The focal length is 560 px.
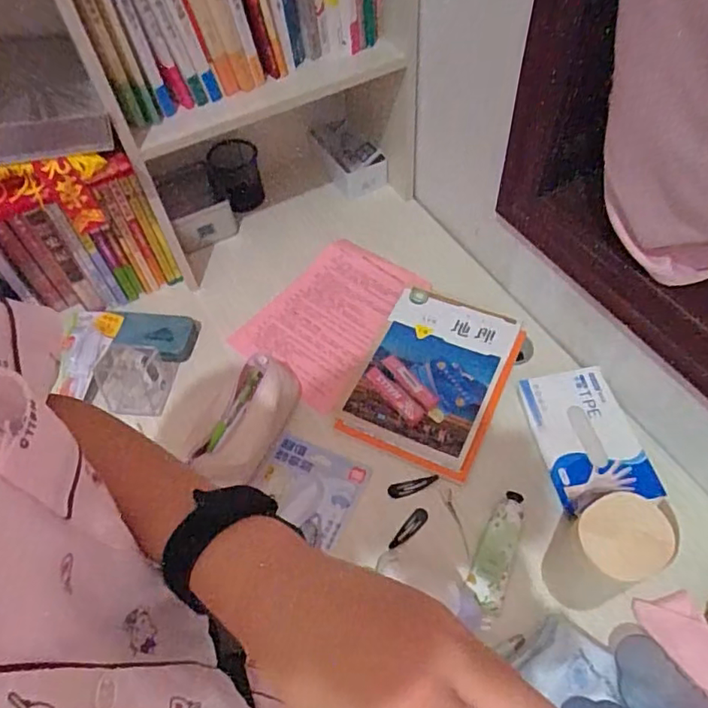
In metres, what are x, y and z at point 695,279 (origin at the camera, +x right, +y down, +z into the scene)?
(0.372, -0.081, 0.607)

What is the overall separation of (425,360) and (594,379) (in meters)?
0.228

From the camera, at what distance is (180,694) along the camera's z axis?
257mm

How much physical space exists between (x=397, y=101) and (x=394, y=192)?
0.189 meters

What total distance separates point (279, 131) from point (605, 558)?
84.5 cm

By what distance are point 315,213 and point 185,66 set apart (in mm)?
395

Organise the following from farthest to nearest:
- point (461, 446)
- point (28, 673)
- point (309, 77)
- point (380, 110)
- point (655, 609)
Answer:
1. point (380, 110)
2. point (309, 77)
3. point (461, 446)
4. point (655, 609)
5. point (28, 673)

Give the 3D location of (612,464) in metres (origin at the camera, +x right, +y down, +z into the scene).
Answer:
(0.319, 0.136, 0.687)

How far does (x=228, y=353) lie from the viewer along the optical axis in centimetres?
84.4

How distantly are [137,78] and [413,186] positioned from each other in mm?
538

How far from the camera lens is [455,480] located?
0.698m

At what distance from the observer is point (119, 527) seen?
274 millimetres

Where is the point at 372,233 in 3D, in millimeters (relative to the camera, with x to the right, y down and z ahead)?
(36, -235, 1086)

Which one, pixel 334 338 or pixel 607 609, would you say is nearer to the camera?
pixel 607 609

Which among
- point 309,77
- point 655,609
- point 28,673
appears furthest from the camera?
point 309,77

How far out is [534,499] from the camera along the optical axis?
0.668 metres

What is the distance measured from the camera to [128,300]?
925 millimetres

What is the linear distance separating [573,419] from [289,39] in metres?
0.661

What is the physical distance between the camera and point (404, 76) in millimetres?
875

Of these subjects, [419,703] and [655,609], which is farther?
[655,609]

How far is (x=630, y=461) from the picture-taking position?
2.246 ft

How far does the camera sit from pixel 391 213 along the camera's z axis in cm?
107.8

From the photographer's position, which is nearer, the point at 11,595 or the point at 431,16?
the point at 11,595
